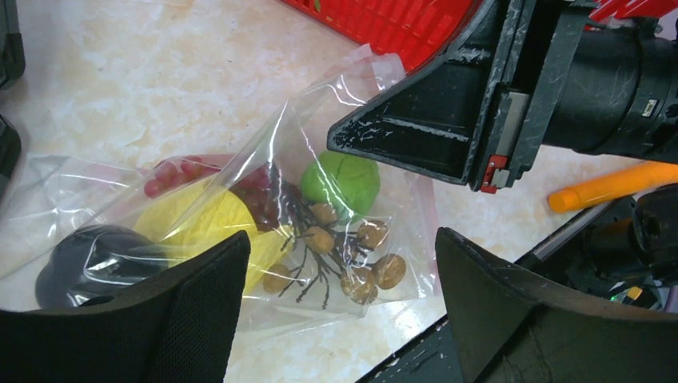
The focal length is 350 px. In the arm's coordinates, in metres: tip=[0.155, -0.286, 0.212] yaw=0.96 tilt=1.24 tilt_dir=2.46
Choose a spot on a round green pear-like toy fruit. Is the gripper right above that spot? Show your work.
Round green pear-like toy fruit: at (342, 171)
Spot straight below the gripper: (297, 283)
Offset right in the image ≈ 0.019 m
Offset up in the image ≈ 0.073 m
Image right, in the arm's axes = (cos(yaw), sin(yaw)) = (cos(0.96), sin(0.96)) = (0.574, 0.819)
Image up, in the arm's axes = (-sin(yaw), cos(yaw)) = (-0.819, 0.574)
Move = offset right * image right + offset up * image up = 0.019 * (0.574, 0.819) + 0.073 * (-0.819, 0.574) = (-0.049, 0.057) m
Goal = tip + move = (0.155, -0.286) + (-0.049, 0.057) = (0.106, -0.229) m
Length of the move = sqrt((-0.049)^2 + 0.057^2) = 0.075 m
Lined up (within 0.02 m)? 0.075 >= 0.02, so no
